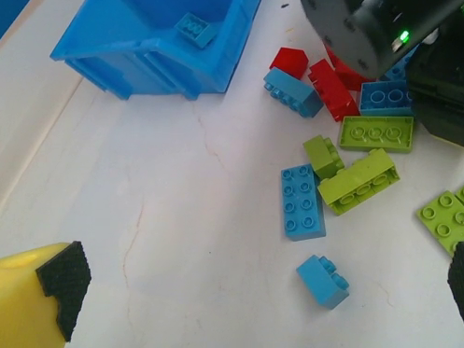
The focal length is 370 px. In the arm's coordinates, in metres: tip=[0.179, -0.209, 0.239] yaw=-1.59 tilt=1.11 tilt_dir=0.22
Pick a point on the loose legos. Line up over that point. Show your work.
Loose legos: at (353, 125)
Where the gripper would land: (405, 333)
Error right in the image: about -0.007 m
Error up in the image: about 0.173 m
Image right, in the arm's axes = (cos(yaw), sin(yaw)) = (cos(-1.59), sin(-1.59)) = (-0.019, -1.000)
Image up, in the arm's axes = (-sin(yaw), cos(yaw)) = (1.000, -0.019)
Move = error right * image right + error up * image up = -0.007 * (-0.019, -1.000) + 0.173 * (1.000, -0.019) = (0.173, 0.004) m
Target = tip + move = (0.179, -0.209) + (0.173, 0.004) = (0.352, -0.205) m
Distance to move = sqrt(0.173^2 + 0.004^2) = 0.173 m
Lined up before moving (within 0.02 m)? 0.173 >= 0.02, so no
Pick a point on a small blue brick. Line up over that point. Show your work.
Small blue brick: at (323, 282)
Where the gripper would land: (405, 333)
Error right in the image: about -0.047 m
Error up in the image: about 0.034 m
Image right, in the arm's axes = (cos(yaw), sin(yaw)) = (cos(-1.59), sin(-1.59)) = (-0.019, -1.000)
Image up, in the arm's axes = (-sin(yaw), cos(yaw)) = (1.000, -0.019)
Move = error right * image right + error up * image up = -0.047 * (-0.019, -1.000) + 0.034 * (1.000, -0.019) = (0.035, 0.046) m
Target = tip + move = (0.179, -0.209) + (0.035, 0.046) = (0.214, -0.163) m
Distance to move = sqrt(0.035^2 + 0.046^2) = 0.058 m
Lined up before moving (within 0.02 m)? 0.058 >= 0.02, so no
